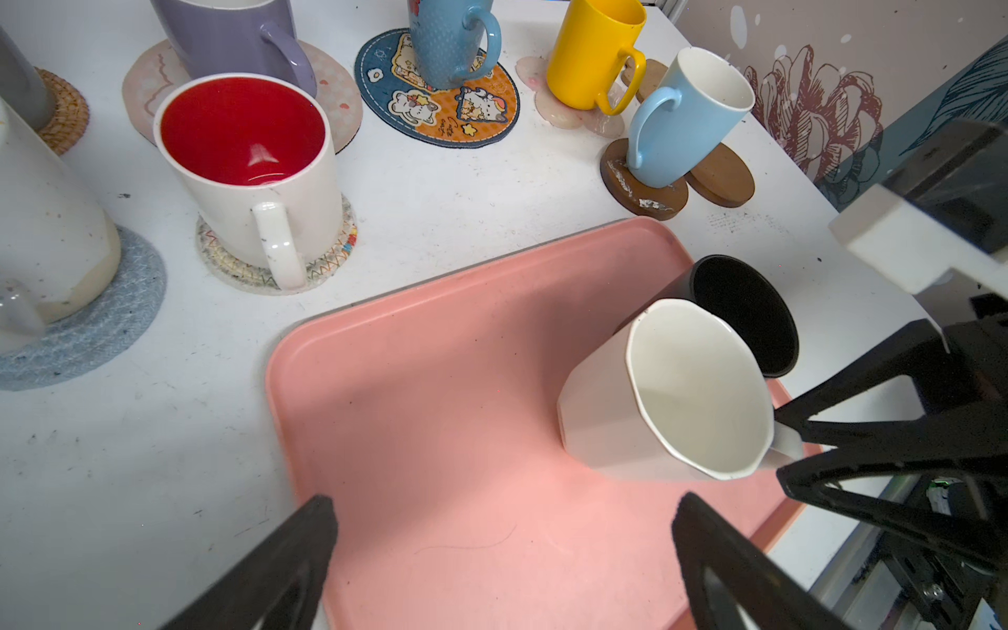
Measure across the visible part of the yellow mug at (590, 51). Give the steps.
True size ≈ 10.1 cm
Edges: (555, 45), (645, 61)
Apparent size = √((645 - 555)² + (61 - 45)²) = 91 px
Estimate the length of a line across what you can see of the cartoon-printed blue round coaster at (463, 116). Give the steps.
True size ≈ 17.6 cm
Edges: (355, 62), (515, 123)
Apparent size = √((515 - 355)² + (123 - 62)²) = 171 px
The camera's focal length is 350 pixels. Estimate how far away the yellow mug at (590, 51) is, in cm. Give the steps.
Distance = focal length · true size / apparent size = 350 · 10.1 / 91 = 38.8 cm
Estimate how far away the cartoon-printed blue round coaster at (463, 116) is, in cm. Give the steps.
Distance = focal length · true size / apparent size = 350 · 17.6 / 171 = 36.0 cm
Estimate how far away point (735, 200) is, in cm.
43.9
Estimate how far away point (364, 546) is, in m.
0.200
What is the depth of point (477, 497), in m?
0.227
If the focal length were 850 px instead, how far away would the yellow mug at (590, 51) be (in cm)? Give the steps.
Distance = focal length · true size / apparent size = 850 · 10.1 / 91 = 94.3 cm
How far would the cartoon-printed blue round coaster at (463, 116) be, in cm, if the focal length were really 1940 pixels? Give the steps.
Distance = focal length · true size / apparent size = 1940 · 17.6 / 171 = 199.7 cm
